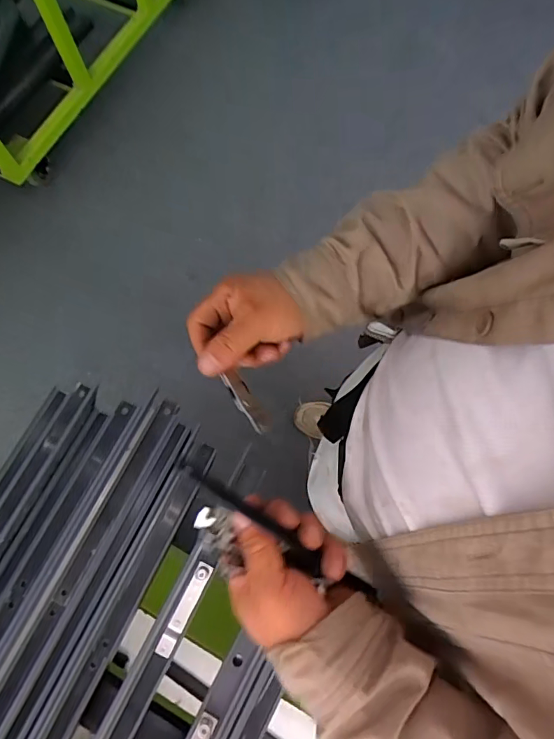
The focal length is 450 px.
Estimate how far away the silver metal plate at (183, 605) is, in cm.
42.7
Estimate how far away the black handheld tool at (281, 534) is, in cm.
32.4
